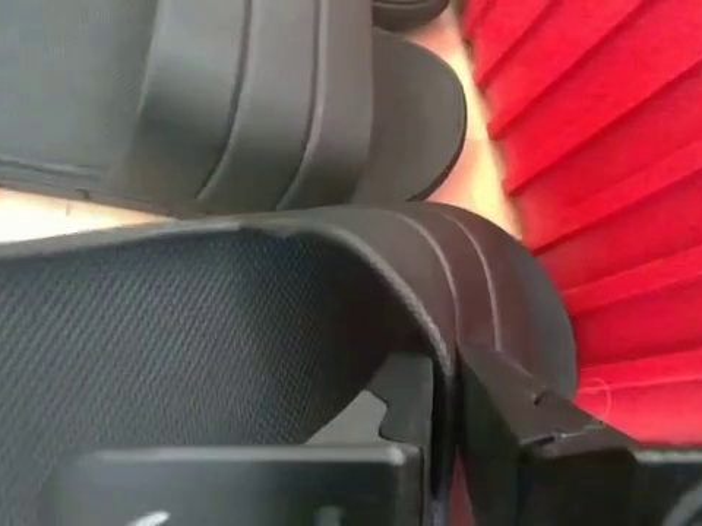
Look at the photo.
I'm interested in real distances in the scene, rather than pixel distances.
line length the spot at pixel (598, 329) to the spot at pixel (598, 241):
3.6cm.
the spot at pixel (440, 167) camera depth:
20.0cm.
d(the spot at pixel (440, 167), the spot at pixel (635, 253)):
8.4cm.
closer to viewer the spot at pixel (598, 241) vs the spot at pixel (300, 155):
The spot at pixel (300, 155).
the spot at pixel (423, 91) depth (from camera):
20.7cm.
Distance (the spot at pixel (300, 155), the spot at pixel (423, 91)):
8.0cm.
